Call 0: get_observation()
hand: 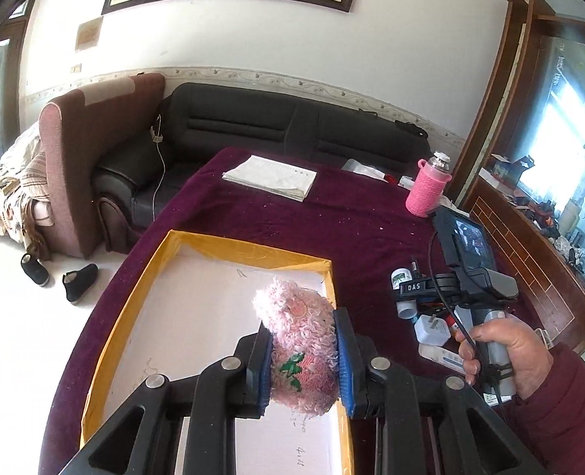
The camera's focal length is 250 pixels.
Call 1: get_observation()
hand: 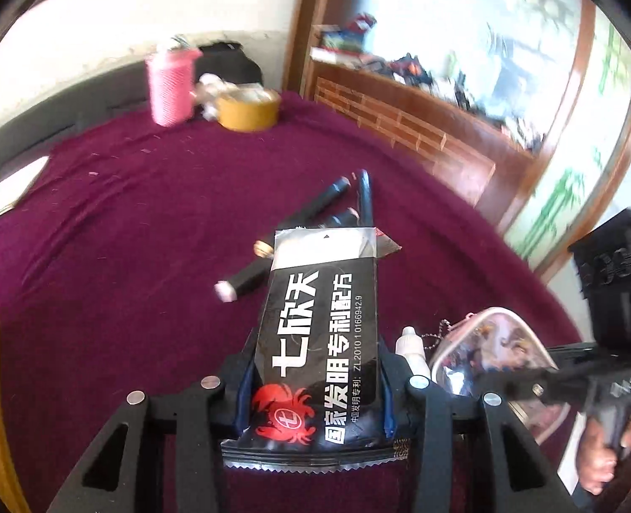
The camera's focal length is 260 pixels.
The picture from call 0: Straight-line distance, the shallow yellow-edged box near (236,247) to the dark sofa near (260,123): 125.3 cm.
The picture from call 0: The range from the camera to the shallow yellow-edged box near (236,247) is 32.5 cm.
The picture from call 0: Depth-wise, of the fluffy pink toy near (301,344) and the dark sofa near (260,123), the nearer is the fluffy pink toy.
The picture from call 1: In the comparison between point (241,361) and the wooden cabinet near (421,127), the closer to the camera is point (241,361).
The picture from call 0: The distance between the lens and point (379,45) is 123.6 cm.
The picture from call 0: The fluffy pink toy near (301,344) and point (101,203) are 139.4 cm apart.
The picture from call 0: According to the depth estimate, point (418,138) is 145.0 cm from the camera.
